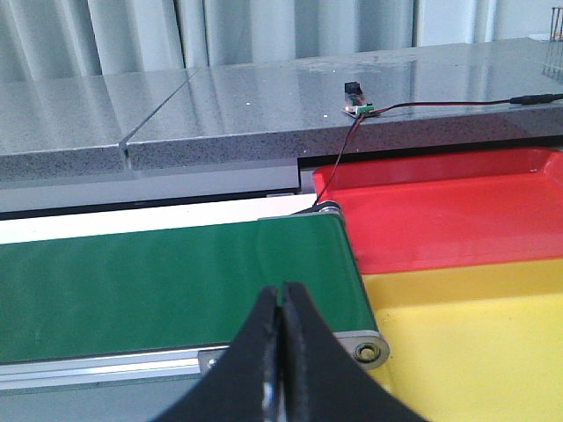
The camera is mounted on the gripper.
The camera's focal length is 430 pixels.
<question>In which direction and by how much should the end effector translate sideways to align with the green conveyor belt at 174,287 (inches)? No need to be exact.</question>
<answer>3 left</answer>
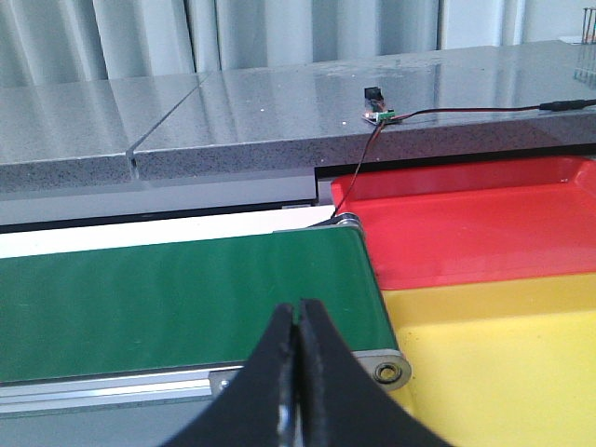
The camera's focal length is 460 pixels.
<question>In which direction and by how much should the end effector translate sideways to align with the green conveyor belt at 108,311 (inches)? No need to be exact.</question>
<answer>5 left</answer>
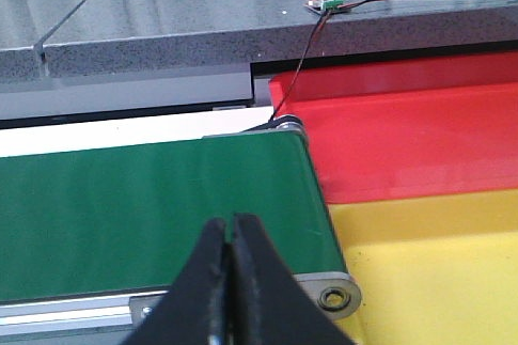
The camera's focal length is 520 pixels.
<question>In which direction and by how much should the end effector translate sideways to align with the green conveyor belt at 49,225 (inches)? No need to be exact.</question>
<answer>4 left</answer>
